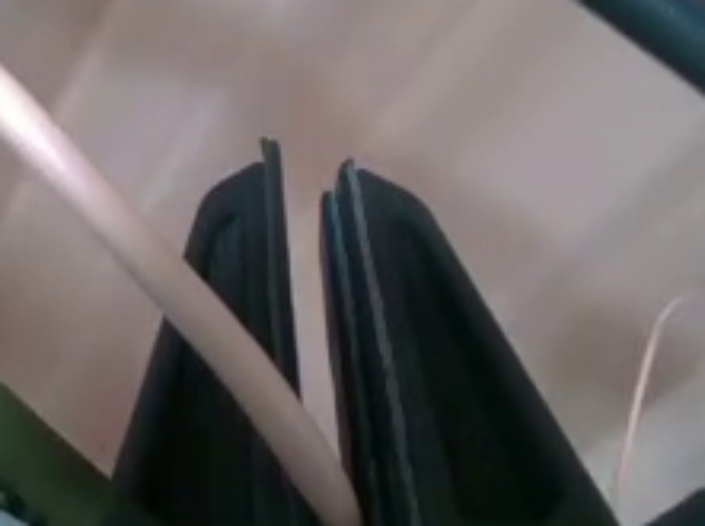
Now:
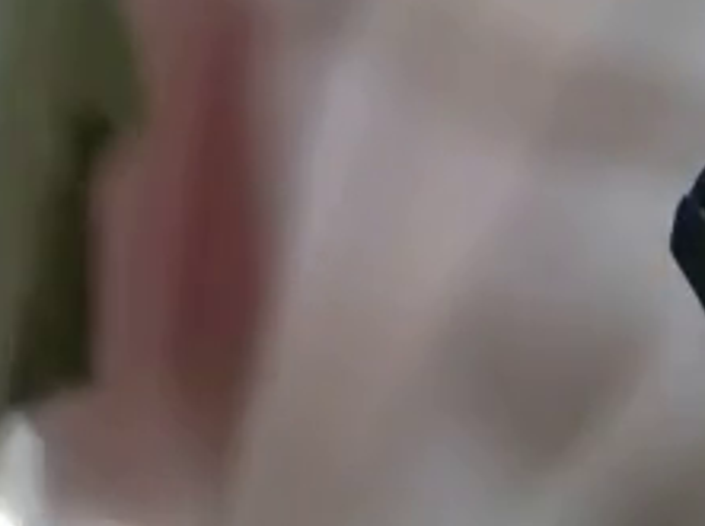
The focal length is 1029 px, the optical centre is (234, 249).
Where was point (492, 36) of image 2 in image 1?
[332, 76]
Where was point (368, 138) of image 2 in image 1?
[213, 131]
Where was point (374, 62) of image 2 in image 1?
[237, 70]
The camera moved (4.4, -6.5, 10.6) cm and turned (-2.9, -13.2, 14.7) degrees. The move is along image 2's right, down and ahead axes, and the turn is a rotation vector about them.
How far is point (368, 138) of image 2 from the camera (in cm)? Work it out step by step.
Match in image 1: (213, 131)
Lens distortion: small
With the camera's turn undone = (213, 131) rotated by (2.9, 13.2, -14.7) degrees = (414, 54)
Parallax in y = 54 − 138 = -84 px
Pixels from centre = 54 − 249 = -195 px
Depth = (focal length × move down − pixels from centre × move ahead) ÷ parallax = (1029 × (-6.5) − (-195) × 10.6) ÷ (-84) = (-6688.5 − (-2067)) ÷ (-84) = -4621.5 ÷ (-84) = 55.0 cm
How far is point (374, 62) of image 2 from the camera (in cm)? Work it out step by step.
Match in image 1: (237, 70)
Lens distortion: small
With the camera's turn undone = (237, 70) rotated by (2.9, 13.2, -14.7) degrees = (422, -14)
Parallax in y = -14 − 62 = -76 px
Pixels from centre = -14 − 249 = -263 px
Depth = (focal length × move down − pixels from centre × move ahead) ÷ parallax = (1029 × (-6.5) − (-263) × 10.6) ÷ (-76) = (-6688.5 − (-2787.8)) ÷ (-76) = -3900.7 ÷ (-76) = 51.3 cm
